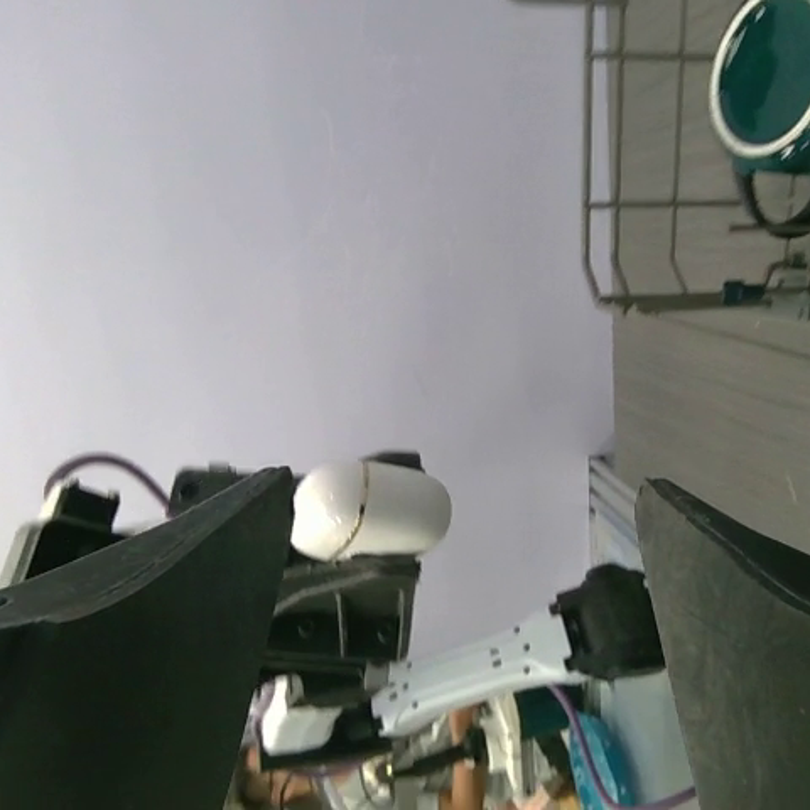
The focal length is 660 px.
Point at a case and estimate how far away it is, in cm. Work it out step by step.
Location: (368, 510)
Edge pixels: (366, 460), (373, 554)
Apparent size = √((373 − 366)² + (554 − 460)²) = 94 px
Physical size ≈ 2.6 cm
Distance = focal length × physical size / apparent size = 660 × 2.6 / 94 = 18.3 cm
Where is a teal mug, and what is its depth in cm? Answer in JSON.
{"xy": [793, 76], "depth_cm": 27.2}
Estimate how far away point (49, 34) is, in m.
0.639
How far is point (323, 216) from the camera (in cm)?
73.4
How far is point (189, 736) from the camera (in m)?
0.089
